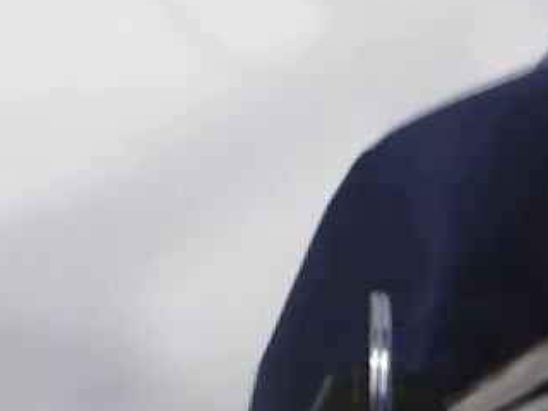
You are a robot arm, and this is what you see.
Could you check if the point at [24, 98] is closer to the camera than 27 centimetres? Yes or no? no
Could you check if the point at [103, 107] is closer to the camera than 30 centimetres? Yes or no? no
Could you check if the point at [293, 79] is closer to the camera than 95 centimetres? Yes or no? yes
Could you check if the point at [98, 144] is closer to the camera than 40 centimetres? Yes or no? no
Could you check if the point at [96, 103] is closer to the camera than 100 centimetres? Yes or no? yes
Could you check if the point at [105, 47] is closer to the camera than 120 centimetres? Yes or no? yes
